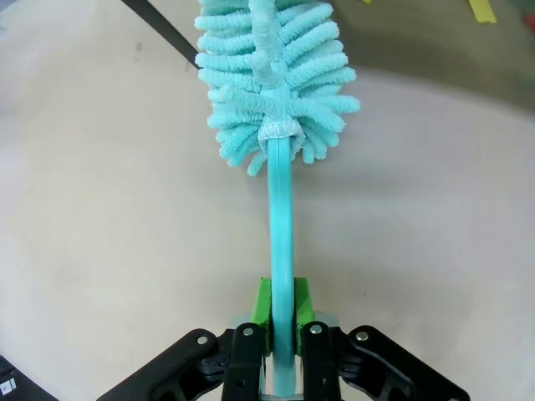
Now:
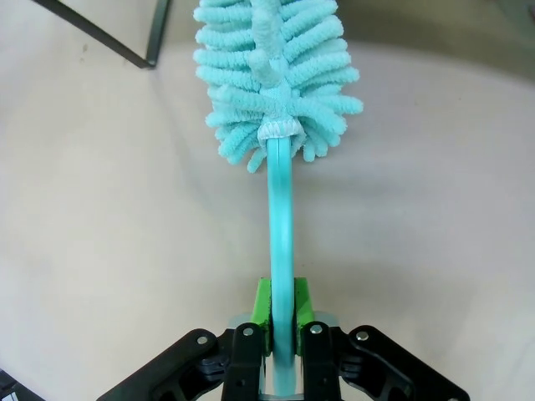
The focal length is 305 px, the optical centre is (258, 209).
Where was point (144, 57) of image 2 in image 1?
hidden
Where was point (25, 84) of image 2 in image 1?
[60, 72]
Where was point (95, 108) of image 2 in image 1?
[149, 107]
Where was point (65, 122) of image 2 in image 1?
[111, 118]
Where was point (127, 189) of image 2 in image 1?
[185, 199]
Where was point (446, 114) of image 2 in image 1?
[510, 157]
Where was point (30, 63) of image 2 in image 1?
[67, 49]
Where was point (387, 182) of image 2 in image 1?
[456, 218]
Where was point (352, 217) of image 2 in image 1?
[422, 249]
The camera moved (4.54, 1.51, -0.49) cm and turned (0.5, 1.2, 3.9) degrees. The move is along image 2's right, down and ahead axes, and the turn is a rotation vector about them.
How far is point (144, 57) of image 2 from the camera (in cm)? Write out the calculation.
Same point in image 1: hidden, so can't triangulate
Depth ≈ 22.2 cm
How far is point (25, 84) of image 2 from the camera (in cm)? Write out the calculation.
Same point in image 1: (60, 72)
Lens distortion: too large to triangulate
Depth ≈ 27.5 cm
